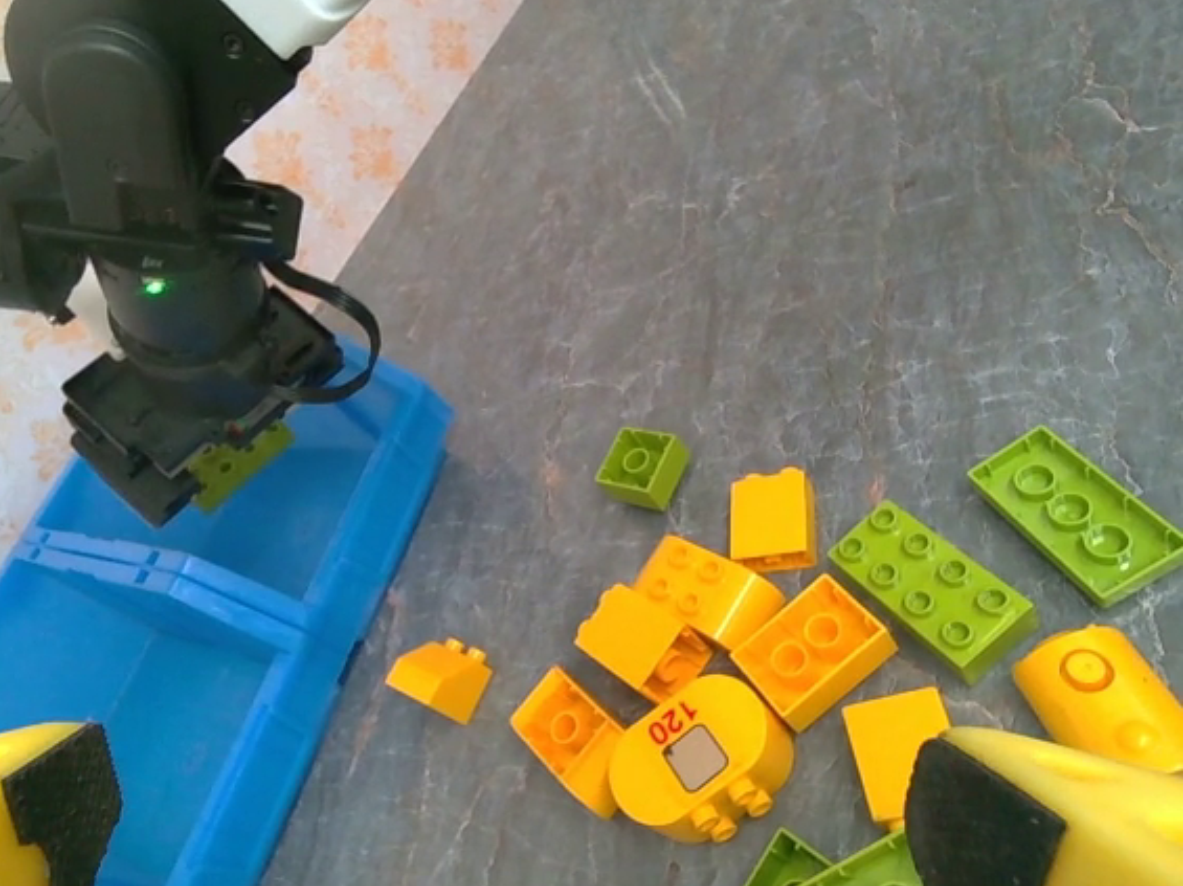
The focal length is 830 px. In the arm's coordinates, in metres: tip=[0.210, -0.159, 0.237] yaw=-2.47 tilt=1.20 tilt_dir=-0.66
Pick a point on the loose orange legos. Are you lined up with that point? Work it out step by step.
Loose orange legos: at (815, 652)
Going straight down, the gripper lands: below the image
Offset right in the image ≈ -0.002 m
Offset up in the image ≈ 0.102 m
Image right, in the arm's axes = (cos(yaw), sin(yaw)) = (cos(-2.47), sin(-2.47)) = (-0.783, -0.622)
Image up, in the arm's axes = (-sin(yaw), cos(yaw)) = (0.622, -0.783)
Move = offset right · image right + offset up · image up = -0.002 · (-0.783, -0.622) + 0.102 · (0.622, -0.783) = (0.065, -0.079) m
New position = tip + move = (0.210, -0.159) + (0.065, -0.079) = (0.275, -0.238) m
Length of the move = √(0.065² + (-0.079)²) = 0.102 m
Lined up (within 0.02 m)? 0.102 ≥ 0.02, so no
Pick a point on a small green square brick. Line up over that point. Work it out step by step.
Small green square brick: at (641, 466)
Going straight down, the gripper lands: below the image
Offset right in the image ≈ -0.062 m
Offset up in the image ≈ 0.218 m
Image right, in the arm's axes = (cos(yaw), sin(yaw)) = (cos(-2.47), sin(-2.47)) = (-0.783, -0.622)
Image up, in the arm's axes = (-sin(yaw), cos(yaw)) = (0.622, -0.783)
Move = offset right · image right + offset up · image up = -0.062 · (-0.783, -0.622) + 0.218 · (0.622, -0.783) = (0.184, -0.132) m
New position = tip + move = (0.210, -0.159) + (0.184, -0.132) = (0.394, -0.291) m
Length of the move = √(0.184² + (-0.132)²) = 0.226 m
Lined up before the move (within 0.02 m)? 0.226 ≥ 0.02, so no
